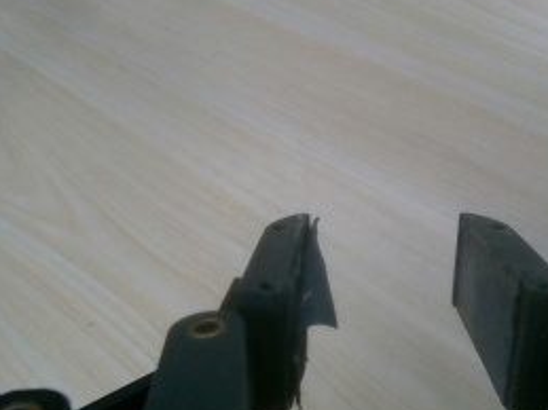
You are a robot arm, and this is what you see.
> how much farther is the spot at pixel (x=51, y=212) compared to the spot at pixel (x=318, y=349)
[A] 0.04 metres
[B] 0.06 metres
[B]
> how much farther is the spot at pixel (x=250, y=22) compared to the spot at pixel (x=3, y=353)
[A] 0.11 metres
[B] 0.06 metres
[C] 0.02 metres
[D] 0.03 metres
[D]
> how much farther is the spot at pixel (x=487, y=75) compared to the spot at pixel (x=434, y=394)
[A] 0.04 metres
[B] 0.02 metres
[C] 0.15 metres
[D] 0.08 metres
[A]
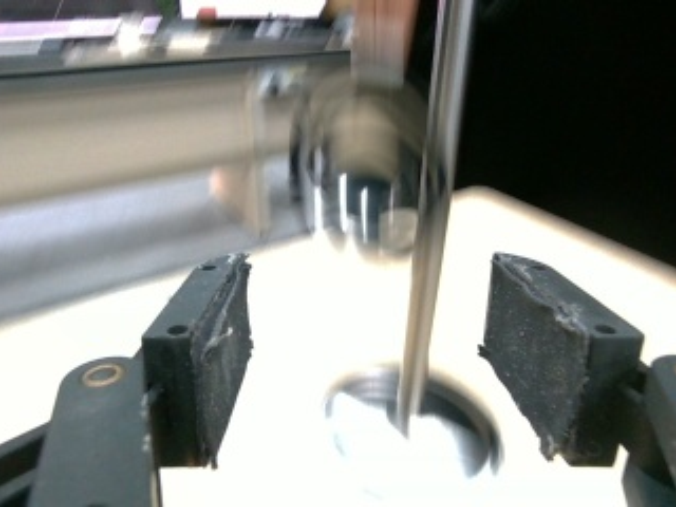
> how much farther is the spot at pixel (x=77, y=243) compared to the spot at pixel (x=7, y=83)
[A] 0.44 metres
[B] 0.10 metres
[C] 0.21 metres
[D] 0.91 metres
[D]
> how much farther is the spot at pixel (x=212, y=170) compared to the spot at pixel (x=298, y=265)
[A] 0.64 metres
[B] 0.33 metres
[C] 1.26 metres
[C]
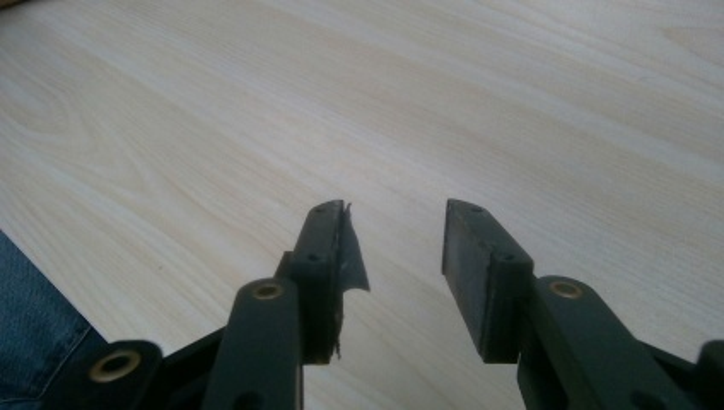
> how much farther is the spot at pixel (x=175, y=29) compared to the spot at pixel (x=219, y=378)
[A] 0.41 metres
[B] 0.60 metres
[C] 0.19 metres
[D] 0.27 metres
[C]
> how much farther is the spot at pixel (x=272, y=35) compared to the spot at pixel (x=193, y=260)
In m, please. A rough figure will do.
0.04 metres.
